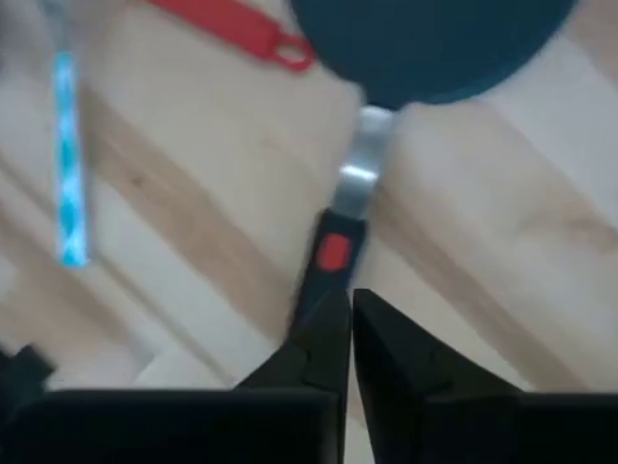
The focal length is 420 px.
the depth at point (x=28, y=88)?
It's 9.6in away.

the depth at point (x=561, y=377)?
It's 9.2in away.

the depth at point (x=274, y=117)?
It's 9.0in away.

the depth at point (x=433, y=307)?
It's 9.3in away.

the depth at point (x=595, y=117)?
It's 8.1in away.

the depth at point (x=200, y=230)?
It's 9.7in away.

